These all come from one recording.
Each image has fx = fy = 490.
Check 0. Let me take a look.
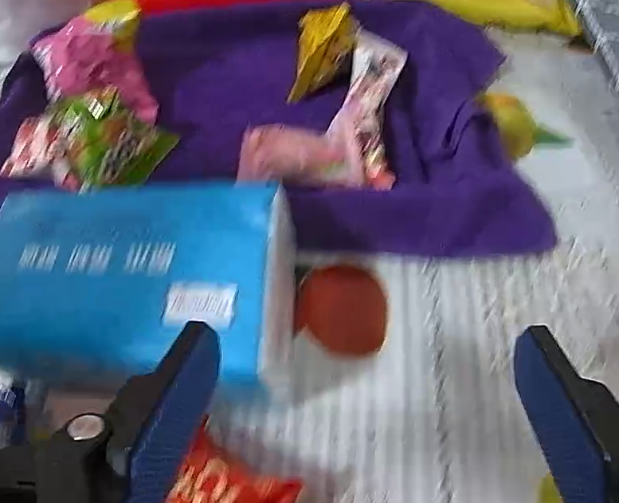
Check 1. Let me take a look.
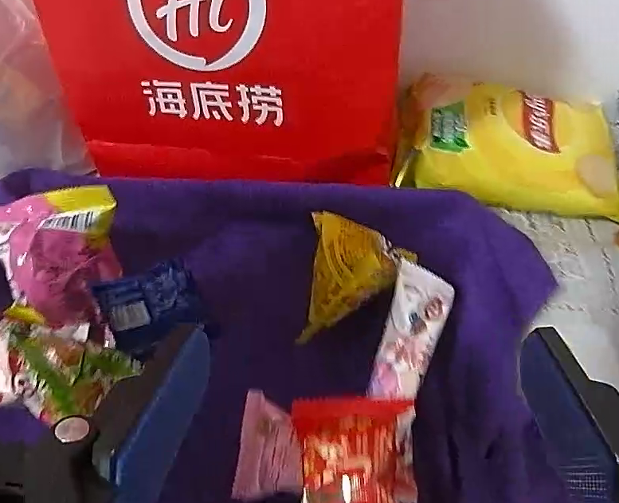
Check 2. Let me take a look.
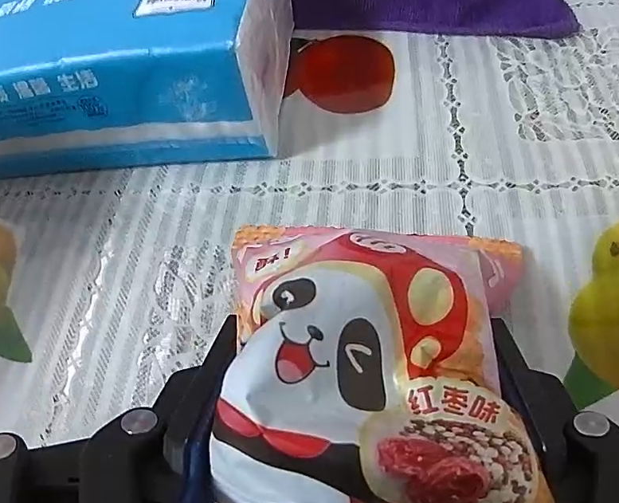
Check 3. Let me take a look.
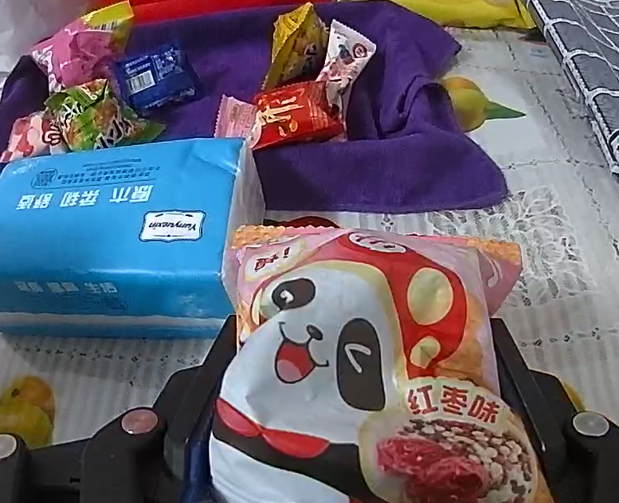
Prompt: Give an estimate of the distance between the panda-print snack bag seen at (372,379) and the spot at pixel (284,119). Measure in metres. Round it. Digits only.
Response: 0.20

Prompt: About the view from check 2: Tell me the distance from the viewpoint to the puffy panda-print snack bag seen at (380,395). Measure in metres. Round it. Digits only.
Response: 0.08

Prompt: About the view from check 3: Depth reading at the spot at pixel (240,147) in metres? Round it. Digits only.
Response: 0.23

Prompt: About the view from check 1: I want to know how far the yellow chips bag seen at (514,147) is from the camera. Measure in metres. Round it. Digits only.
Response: 0.31

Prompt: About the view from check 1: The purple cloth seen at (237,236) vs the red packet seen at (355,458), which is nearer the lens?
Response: red packet

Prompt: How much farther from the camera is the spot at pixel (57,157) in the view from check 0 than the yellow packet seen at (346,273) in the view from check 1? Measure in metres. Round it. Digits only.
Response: 0.04

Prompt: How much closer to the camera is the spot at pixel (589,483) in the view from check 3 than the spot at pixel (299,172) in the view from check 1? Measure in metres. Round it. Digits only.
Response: 0.25

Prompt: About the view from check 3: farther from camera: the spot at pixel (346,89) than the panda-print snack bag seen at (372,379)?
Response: yep

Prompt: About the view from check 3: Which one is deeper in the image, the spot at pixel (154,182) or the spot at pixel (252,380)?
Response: spot at pixel (154,182)

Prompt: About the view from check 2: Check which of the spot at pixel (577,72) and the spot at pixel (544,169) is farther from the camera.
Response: spot at pixel (577,72)

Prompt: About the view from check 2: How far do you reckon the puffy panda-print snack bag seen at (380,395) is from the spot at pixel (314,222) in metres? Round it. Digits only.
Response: 0.09

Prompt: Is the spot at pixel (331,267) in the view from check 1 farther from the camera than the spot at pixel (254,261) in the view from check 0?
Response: yep

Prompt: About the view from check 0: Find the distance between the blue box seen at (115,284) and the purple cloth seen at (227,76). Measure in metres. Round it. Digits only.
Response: 0.22

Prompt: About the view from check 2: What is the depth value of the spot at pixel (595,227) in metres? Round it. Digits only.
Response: 0.14

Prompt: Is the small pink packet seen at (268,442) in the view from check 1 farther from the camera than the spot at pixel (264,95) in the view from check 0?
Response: nope

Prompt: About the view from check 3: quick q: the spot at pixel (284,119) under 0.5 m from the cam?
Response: yep

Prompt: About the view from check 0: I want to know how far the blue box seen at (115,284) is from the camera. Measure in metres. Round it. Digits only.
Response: 0.18

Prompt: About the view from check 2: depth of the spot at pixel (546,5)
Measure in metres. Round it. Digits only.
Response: 0.19

